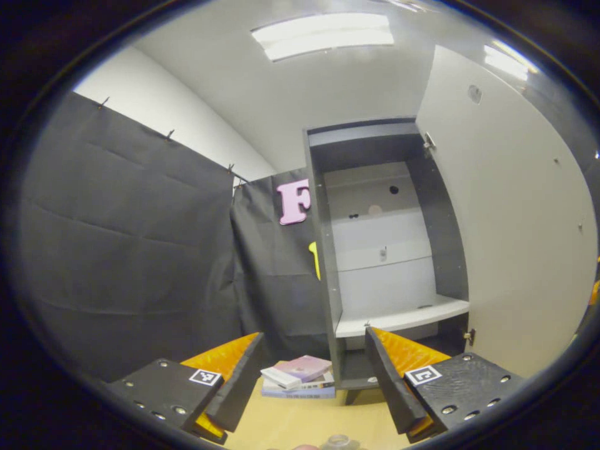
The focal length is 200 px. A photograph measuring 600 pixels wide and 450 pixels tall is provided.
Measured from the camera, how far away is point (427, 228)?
0.67 meters

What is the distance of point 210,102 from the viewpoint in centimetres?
183.3

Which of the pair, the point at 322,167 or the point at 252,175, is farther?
the point at 252,175

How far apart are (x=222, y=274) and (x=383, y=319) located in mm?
976

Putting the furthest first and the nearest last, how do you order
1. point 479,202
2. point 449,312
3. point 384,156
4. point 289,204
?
point 289,204, point 384,156, point 449,312, point 479,202

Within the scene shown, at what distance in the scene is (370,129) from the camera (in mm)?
577

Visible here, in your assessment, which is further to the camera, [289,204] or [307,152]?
[289,204]

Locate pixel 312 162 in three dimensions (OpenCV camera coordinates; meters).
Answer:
(0.039, -0.224, 0.598)

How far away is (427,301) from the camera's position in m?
0.55

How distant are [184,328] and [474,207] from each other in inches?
49.52

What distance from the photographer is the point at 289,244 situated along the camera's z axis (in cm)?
122.1

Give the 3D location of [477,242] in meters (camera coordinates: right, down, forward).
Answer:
(0.409, 0.046, 0.325)

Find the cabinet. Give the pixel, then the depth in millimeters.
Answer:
(386, 250), 730 millimeters

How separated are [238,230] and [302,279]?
1.904 feet

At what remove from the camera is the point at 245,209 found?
140.1 cm

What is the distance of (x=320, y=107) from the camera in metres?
2.10

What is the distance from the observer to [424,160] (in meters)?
0.56

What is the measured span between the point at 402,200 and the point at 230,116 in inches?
96.66
